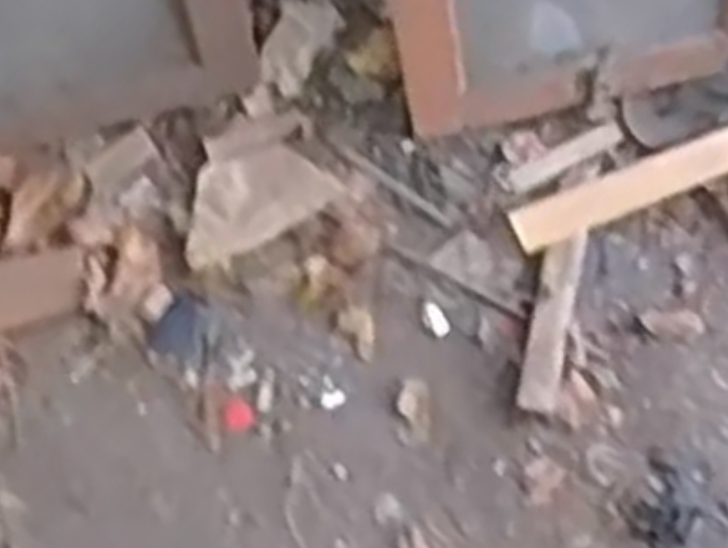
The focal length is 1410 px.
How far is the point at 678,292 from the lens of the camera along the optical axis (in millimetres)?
1639

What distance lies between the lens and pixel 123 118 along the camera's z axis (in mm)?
1707

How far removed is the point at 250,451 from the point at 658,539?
1.500ft

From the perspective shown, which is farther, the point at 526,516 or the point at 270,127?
the point at 270,127

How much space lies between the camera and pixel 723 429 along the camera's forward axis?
1562mm

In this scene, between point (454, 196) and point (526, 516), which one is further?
point (454, 196)

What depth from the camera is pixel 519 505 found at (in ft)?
5.07

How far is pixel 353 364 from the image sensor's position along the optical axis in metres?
1.62

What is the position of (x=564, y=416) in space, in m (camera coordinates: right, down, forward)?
(0.225, 0.160, 1.578)

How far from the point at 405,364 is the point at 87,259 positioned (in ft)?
1.28

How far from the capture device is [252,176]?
1.69 m

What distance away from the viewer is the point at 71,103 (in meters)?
1.66

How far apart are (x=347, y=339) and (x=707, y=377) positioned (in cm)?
41.1

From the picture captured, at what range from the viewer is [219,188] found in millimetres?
1690

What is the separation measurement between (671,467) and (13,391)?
0.74 metres

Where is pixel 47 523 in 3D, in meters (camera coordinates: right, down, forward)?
(-0.342, 0.269, 1.559)

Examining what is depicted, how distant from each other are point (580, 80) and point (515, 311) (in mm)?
283

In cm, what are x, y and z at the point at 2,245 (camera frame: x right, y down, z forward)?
(-42.2, -3.5, 166.8)

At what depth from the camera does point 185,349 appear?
1634 mm

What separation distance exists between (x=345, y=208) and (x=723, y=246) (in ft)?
1.48
